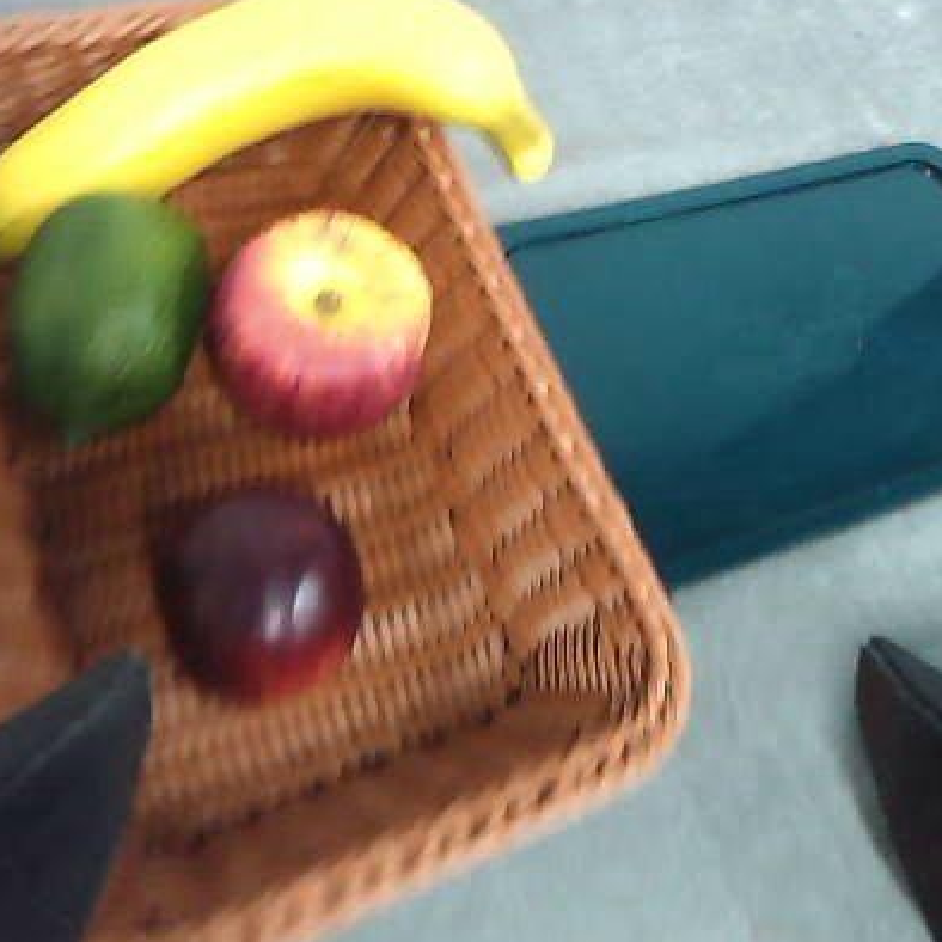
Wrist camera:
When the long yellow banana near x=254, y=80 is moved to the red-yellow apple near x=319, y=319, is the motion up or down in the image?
down
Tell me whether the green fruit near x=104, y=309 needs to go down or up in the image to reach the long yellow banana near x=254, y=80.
up
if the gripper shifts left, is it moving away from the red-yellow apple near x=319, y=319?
nope
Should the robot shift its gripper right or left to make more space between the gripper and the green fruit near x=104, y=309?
right
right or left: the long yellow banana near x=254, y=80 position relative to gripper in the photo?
left
